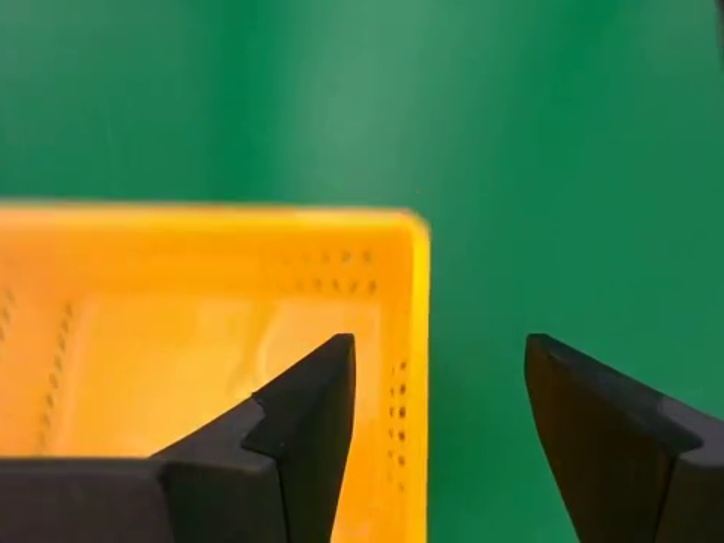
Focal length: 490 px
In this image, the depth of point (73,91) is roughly 28 centimetres.
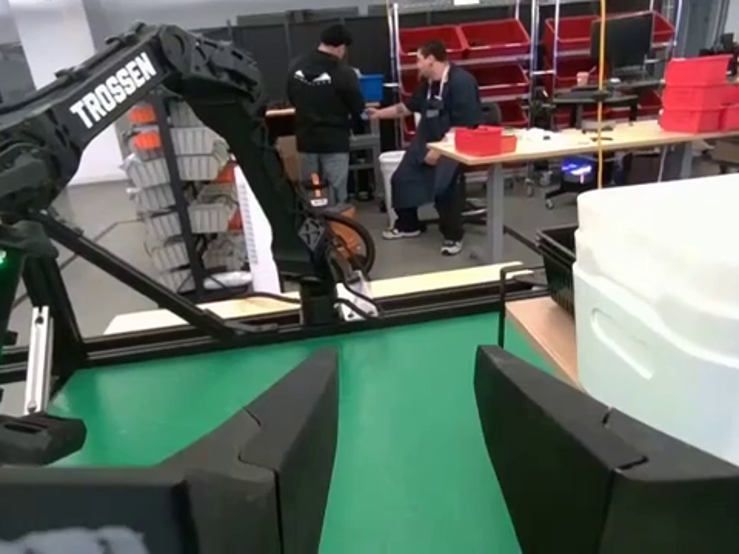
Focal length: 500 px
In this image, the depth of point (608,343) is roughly 28 centimetres.
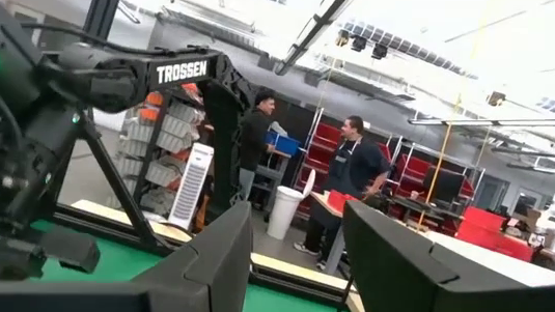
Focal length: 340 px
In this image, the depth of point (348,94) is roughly 480 centimetres.
